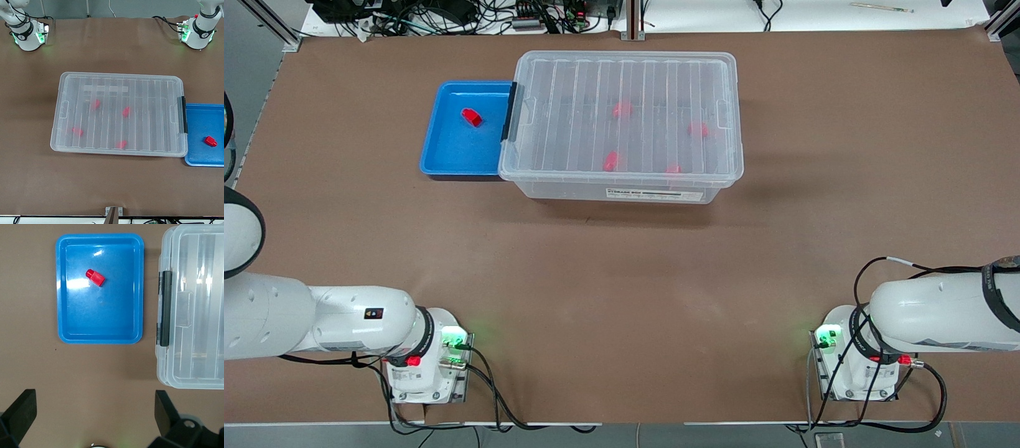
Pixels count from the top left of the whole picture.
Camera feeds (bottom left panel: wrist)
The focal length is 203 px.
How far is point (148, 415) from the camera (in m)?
0.700
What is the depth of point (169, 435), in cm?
9.5
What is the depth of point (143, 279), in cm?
63.9
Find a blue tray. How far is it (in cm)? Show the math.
Pixel: (96, 321)
Endpoints: (99, 234), (99, 343)
Size in the image = 343 − 234 = 109 px
Real size ≈ 33.1 cm
Depth = focal length × real size / size in the image = 203 × 33.1 / 109 = 61.6 cm
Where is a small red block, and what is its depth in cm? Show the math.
Pixel: (94, 277)
Endpoints: (87, 270), (103, 283)
Size in the image = √((103 − 87)² + (283 − 270)²) = 21 px
Real size ≈ 6.4 cm
Depth = focal length × real size / size in the image = 203 × 6.4 / 21 = 61.9 cm
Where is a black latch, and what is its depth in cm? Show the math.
Pixel: (164, 307)
Endpoints: (162, 346), (165, 271)
Size in the image = √((165 − 162)² + (346 − 271)²) = 75 px
Real size ≈ 17.8 cm
Depth = focal length × real size / size in the image = 203 × 17.8 / 75 = 48.2 cm
